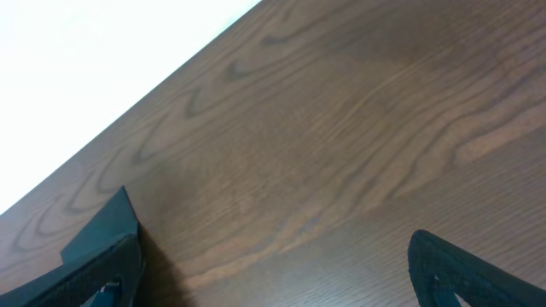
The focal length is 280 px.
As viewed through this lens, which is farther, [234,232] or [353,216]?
[234,232]

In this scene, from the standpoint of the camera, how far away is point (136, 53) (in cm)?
44.9

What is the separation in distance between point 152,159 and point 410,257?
453 millimetres

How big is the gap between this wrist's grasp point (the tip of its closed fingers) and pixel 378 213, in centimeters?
24.3

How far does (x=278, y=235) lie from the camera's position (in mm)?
349

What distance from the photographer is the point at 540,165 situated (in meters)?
0.253

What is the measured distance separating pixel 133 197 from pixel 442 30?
0.509m

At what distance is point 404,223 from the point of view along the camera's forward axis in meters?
0.292

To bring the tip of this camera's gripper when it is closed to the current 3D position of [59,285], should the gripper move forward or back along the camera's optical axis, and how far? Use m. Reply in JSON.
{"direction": "back", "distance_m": 0.035}

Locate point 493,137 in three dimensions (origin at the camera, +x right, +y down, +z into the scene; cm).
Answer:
(22.2, -1.4, 27.2)

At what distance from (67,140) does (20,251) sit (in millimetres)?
274

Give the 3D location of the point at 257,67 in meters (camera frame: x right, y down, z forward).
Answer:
(-0.020, -0.126, 0.413)

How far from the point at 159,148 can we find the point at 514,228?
18.64 inches

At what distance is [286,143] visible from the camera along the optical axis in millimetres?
369

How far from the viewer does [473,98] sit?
0.936 ft

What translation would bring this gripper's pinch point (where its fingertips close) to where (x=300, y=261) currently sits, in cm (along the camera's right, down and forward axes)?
(3.7, 9.7, 23.7)

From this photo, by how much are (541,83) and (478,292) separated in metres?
0.306

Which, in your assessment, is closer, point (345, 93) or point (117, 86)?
point (345, 93)

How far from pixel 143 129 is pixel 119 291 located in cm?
45.9

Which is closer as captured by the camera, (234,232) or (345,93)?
(345,93)

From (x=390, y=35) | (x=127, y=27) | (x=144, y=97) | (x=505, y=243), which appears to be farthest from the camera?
(x=144, y=97)

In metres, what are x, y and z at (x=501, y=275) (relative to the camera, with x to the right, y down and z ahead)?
(0.054, 0.029, 0.064)

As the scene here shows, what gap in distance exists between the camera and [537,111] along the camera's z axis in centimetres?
26.1

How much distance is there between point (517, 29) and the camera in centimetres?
28.0

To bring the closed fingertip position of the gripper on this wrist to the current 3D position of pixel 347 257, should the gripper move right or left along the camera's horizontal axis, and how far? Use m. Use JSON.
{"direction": "right", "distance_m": 0.087}

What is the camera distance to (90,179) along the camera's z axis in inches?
21.04

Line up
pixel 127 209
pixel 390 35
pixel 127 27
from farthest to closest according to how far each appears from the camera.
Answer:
pixel 127 209 > pixel 127 27 > pixel 390 35
